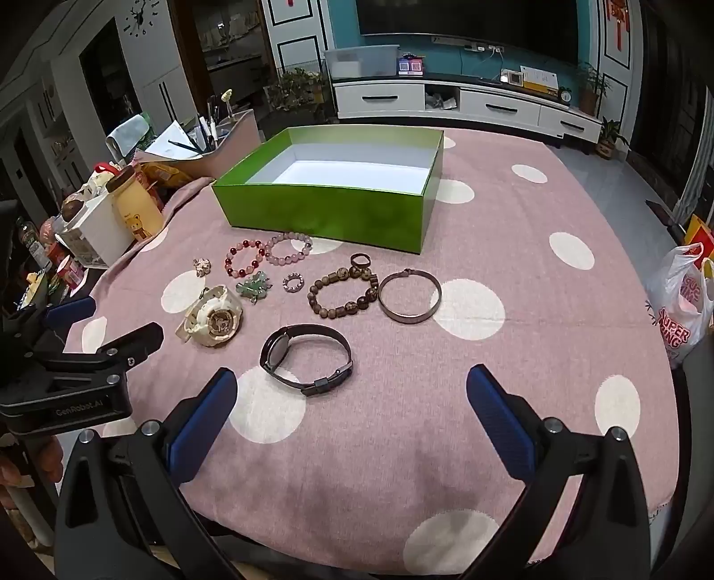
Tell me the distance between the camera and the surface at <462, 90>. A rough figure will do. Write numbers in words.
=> Fifty-three inches.
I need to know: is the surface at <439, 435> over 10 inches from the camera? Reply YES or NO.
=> NO.
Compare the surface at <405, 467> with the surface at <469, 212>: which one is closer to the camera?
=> The surface at <405, 467>.
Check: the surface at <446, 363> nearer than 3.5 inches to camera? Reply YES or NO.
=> NO.
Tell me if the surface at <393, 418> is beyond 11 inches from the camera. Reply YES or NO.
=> NO.
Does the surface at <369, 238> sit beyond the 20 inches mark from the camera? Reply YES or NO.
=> NO.
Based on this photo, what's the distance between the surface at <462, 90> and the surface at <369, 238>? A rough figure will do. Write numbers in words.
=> Seventy inches.
